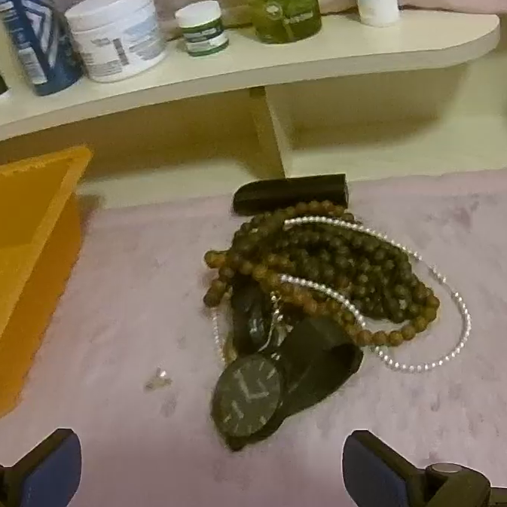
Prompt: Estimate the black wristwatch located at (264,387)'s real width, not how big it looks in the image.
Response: 3.7 cm.

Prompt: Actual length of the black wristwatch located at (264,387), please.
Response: 8.4 cm.

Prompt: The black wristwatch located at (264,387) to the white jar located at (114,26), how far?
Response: 28.7 cm.

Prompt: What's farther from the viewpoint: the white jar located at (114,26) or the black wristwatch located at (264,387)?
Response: The white jar.

